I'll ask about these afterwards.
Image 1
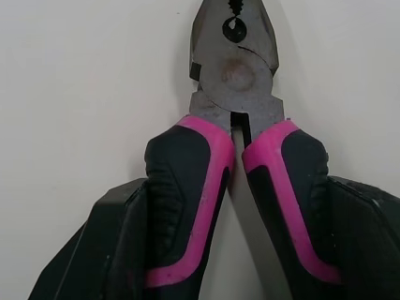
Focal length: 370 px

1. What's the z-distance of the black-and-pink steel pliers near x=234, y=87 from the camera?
approximately 10.0cm
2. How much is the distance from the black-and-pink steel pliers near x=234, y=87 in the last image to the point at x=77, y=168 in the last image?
approximately 4.8cm
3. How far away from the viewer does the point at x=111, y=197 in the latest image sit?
approximately 8.3cm
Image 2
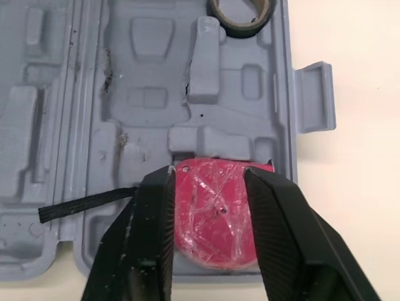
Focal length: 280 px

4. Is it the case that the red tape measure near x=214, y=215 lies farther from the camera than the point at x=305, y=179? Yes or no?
no
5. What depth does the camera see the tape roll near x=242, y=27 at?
approximately 17.7cm
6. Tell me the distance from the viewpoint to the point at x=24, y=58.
approximately 16.8cm
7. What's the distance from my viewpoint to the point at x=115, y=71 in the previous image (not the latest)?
approximately 11.5cm
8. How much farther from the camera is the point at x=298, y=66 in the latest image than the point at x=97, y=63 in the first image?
8.1cm
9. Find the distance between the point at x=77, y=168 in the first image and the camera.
approximately 10.2cm
